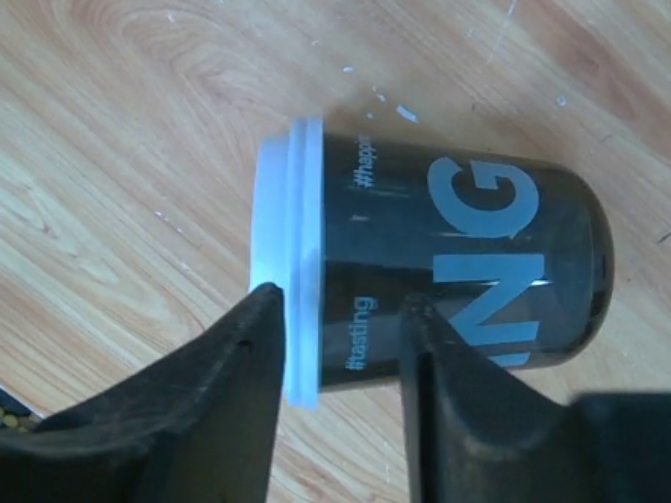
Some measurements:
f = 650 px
Q1. I want to know how far the spot at 182,450 is from the camera. Use mm. Answer in JSON.
A1. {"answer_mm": 73}

Q2. What depth would a depth sensor at the camera report for the spot at 417,152, in mm? Answer in JSON.
A2. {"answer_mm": 187}

Q3. Please report the distance between the lens and the spot at 470,144. Use mm. Answer in JSON.
A3. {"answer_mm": 232}

Q4. Calculate the distance from the spot at 12,67 to the spot at 482,299. Use mm. Answer in JSON.
A4. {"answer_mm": 194}

Q5. The spot at 659,97 from the spot at 182,450, distance, in mm? Answer in JSON.
A5. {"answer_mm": 207}

Q6. From where the camera sits, does the spot at 482,299 lie nearer than the spot at 659,97? Answer in JSON.
A6. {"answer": true}

Q7. Find the depth of the spot at 12,67. Use mm. Answer in JSON.
A7. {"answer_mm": 246}

Q8. Estimate the true distance between the spot at 503,306 and the spot at 470,144. Use mm. Answer in JSON.
A8. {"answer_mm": 74}

